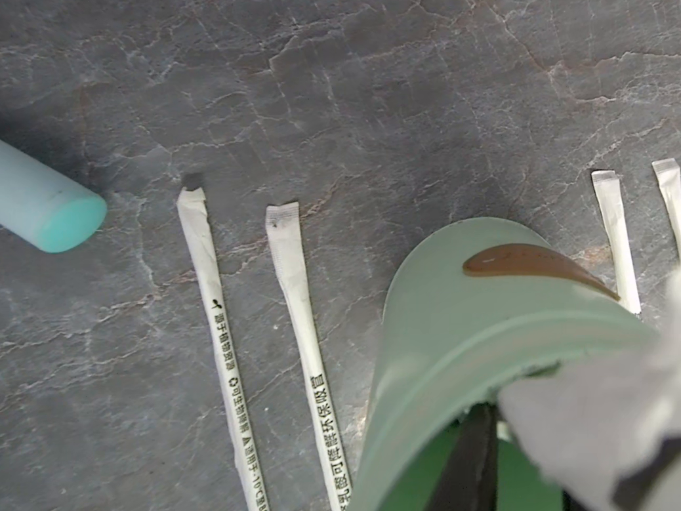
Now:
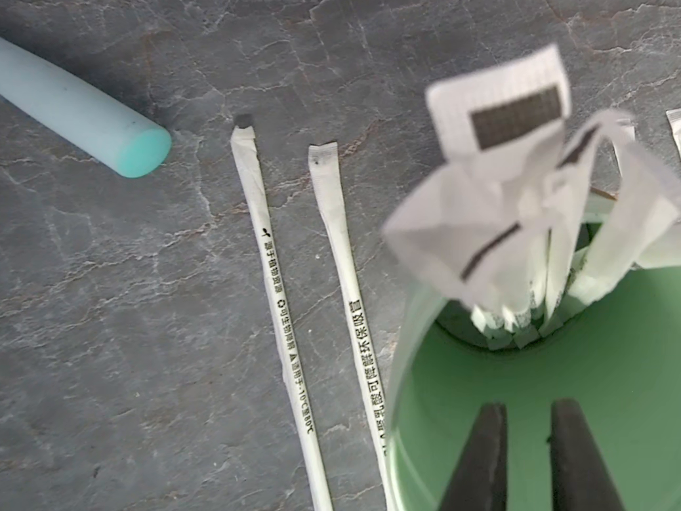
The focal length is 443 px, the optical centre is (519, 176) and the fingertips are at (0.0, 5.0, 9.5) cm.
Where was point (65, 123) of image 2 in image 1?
out of view
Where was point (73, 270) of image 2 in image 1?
out of view
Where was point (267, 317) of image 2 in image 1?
[217, 396]
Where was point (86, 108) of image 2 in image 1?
[3, 176]
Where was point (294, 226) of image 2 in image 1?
[250, 294]
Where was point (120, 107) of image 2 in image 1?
[45, 173]
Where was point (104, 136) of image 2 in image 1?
[24, 209]
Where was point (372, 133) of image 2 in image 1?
[338, 191]
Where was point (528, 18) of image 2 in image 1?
[507, 66]
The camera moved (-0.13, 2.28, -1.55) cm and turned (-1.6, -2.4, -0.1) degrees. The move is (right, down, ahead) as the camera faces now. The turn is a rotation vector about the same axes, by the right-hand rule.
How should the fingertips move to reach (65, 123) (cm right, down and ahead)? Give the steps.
Same point in image 1: out of view, so can't triangulate
Estimated depth ≈ 19.2 cm
Right of the camera ≈ -19.8 cm
Down from the camera ≈ -2.1 cm
Offset = (right, down, depth) - fingertips = (-19.8, -2.1, 19.2) - (0.0, 5.0, 9.5) = (-19.8, -7.1, 9.7) cm
Between the fingers? no
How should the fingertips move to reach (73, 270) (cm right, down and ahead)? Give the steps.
Same point in image 1: out of view, so can't triangulate
Estimated depth ≈ 22.3 cm
Right of the camera ≈ -22.5 cm
Down from the camera ≈ 4.4 cm
Offset = (right, down, depth) - fingertips = (-22.5, 4.4, 22.3) - (0.0, 5.0, 9.5) = (-22.5, -0.6, 12.8) cm
Between the fingers? no
